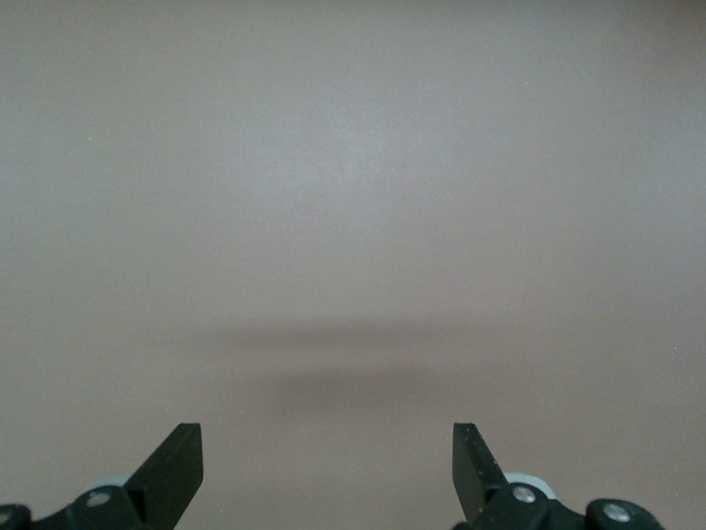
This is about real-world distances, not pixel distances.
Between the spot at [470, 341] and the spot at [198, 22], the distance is 21.5 inches.
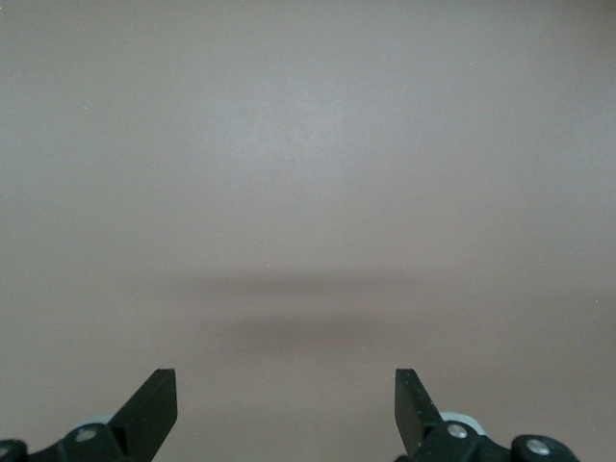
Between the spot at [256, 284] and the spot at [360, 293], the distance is 6.4 inches.
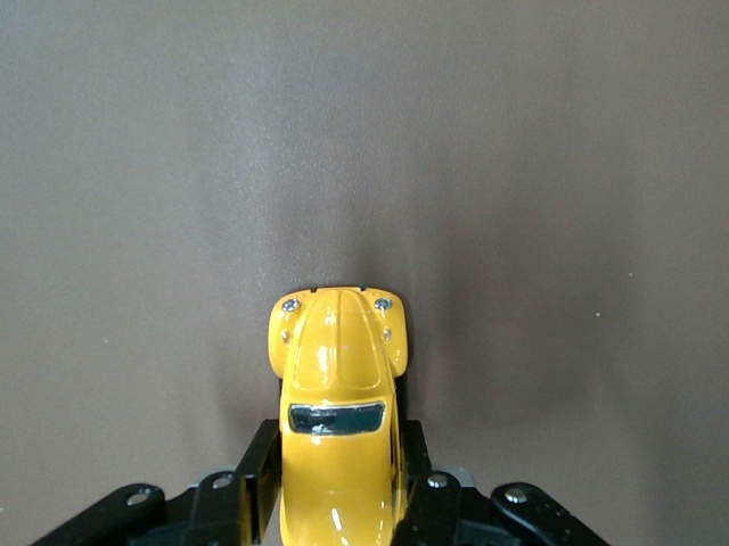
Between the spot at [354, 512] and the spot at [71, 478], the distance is 4.8 inches.
